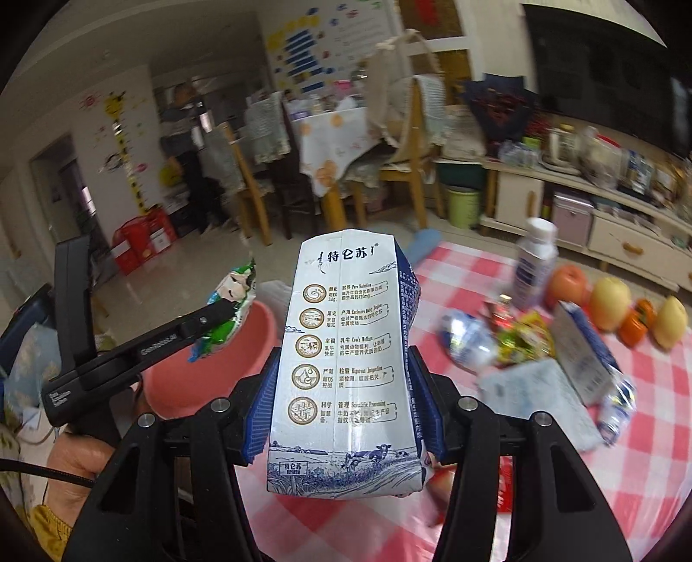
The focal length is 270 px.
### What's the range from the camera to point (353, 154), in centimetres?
127.2 centimetres

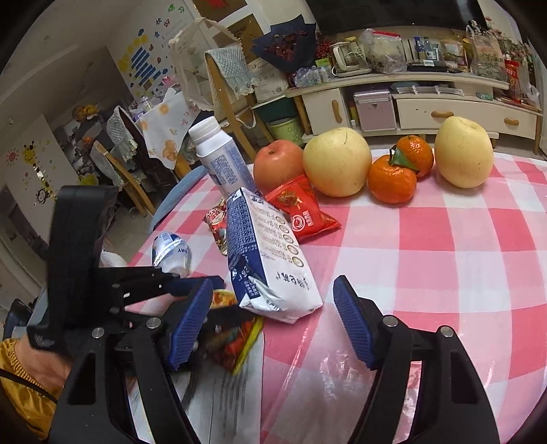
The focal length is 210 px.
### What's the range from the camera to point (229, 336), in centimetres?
14.5 centimetres

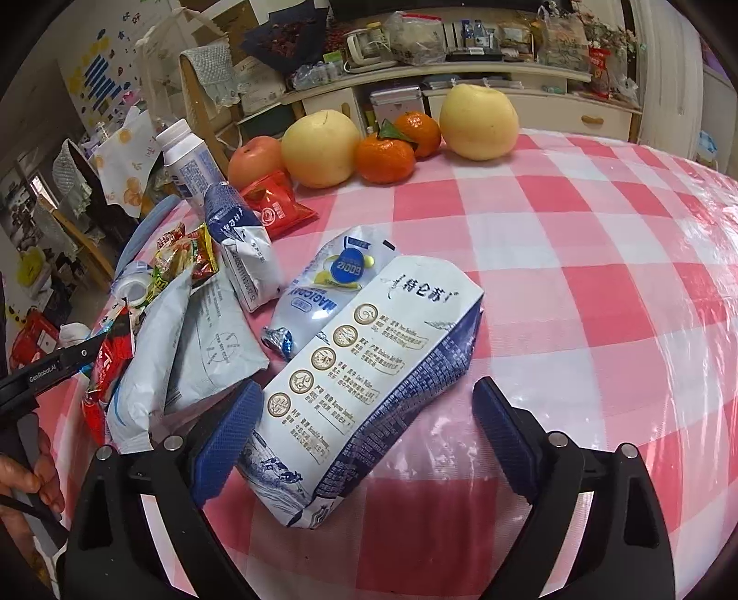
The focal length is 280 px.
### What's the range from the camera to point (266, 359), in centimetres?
14.2 centimetres

